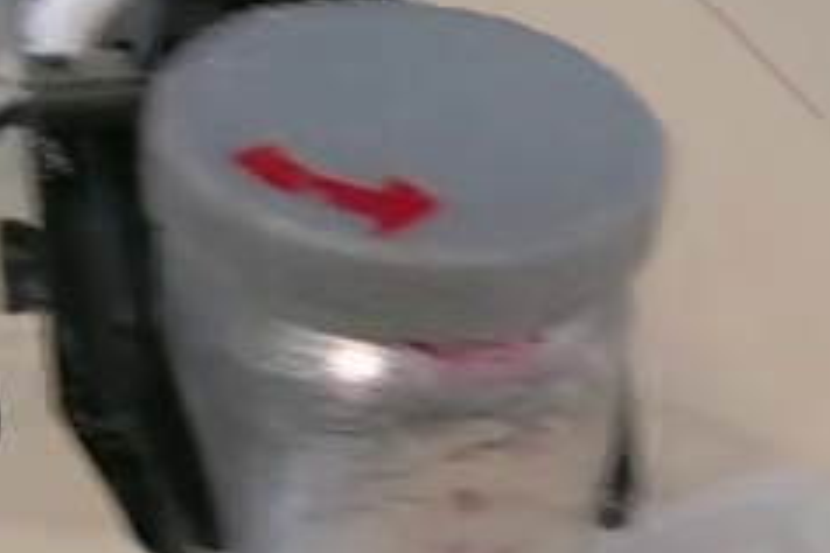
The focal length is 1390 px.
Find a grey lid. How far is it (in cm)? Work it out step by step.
Location: (369, 166)
Opposite edges: (145, 169), (663, 169)
Size in the image = 663 − 145 = 518 px
True size ≈ 4.5 cm
Depth = focal length × true size / size in the image = 1390 × 4.5 / 518 = 12.1 cm
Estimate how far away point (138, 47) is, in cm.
18.8
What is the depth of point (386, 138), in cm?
12.2
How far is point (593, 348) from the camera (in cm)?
12.2
